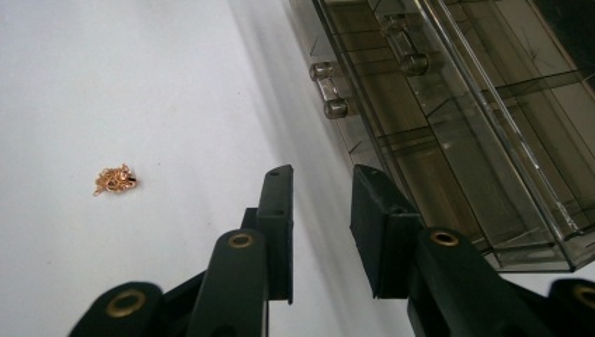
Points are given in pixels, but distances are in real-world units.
For the log: distance between point (517,138) and point (100,239)?
about 21.3 cm
Okay, point (237,23) versus point (242,159): which one's closer to the camera?
point (242,159)
Please report the distance between the lens and point (204,309).
about 5.0 cm
How far away does point (100,239) sit from the point where this was shot?
about 17.2 cm
What's the distance to point (244,79) from the camera position?
about 22.8 cm
How far from the camera would you say point (111,89) is?
about 20.2 cm
Judging from the image, how far is point (242,159) from point (111,89)?
about 9.9 cm
Give me the range from the camera to point (517,138).
about 12.4 cm
